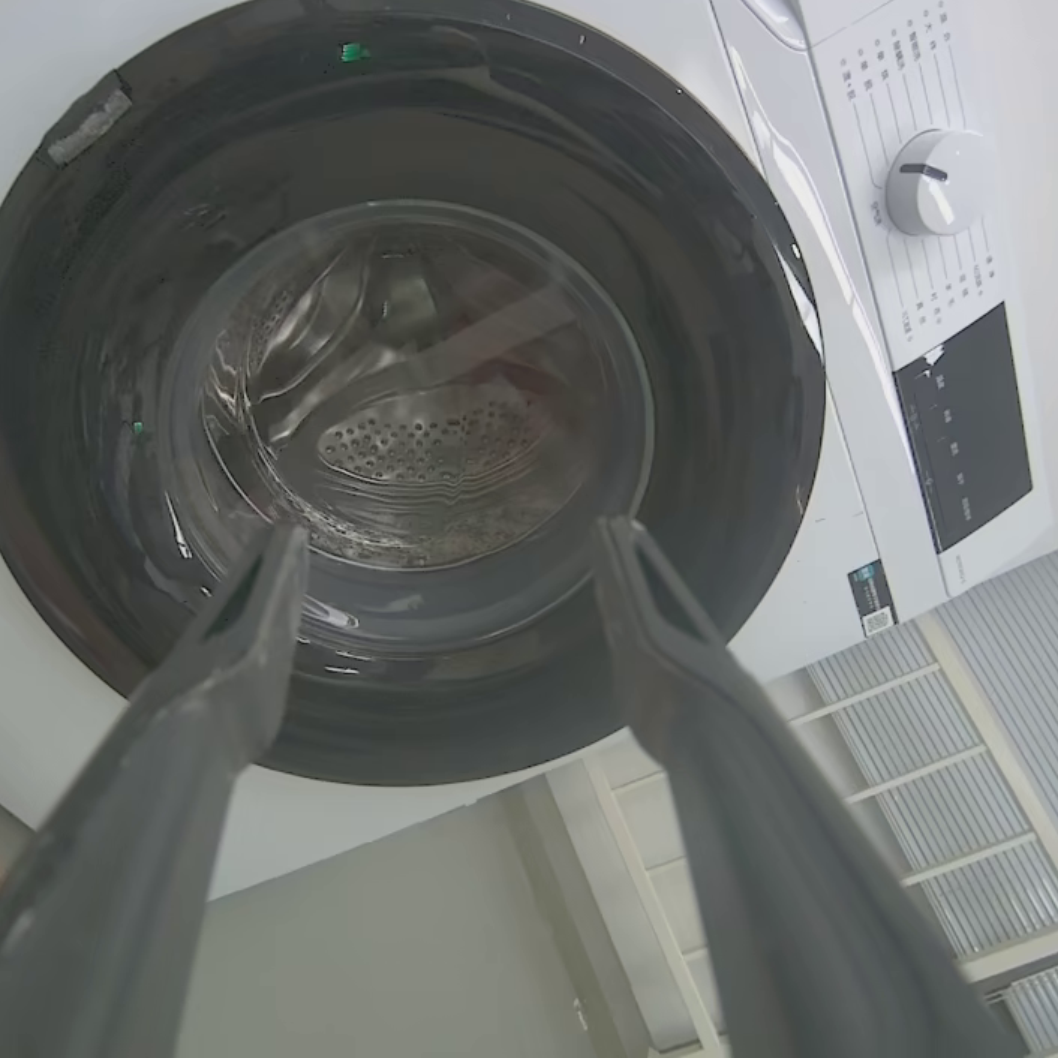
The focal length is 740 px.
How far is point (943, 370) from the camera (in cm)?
46.2
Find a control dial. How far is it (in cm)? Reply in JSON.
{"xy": [943, 164], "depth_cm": 39.0}
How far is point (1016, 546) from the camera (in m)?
0.535
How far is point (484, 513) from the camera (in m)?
0.551
